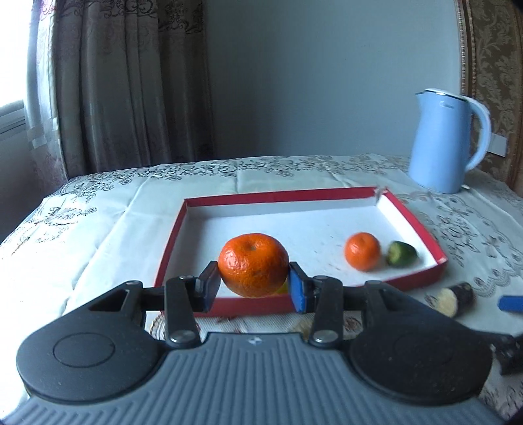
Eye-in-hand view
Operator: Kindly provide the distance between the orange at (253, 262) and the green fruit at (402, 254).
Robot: Approximately 8 in.
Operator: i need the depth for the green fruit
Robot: Approximately 9 in.
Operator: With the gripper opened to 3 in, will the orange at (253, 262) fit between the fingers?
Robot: Yes.
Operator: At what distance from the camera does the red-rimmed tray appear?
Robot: Approximately 14 in.
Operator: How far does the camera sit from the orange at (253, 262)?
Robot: Approximately 5 in.
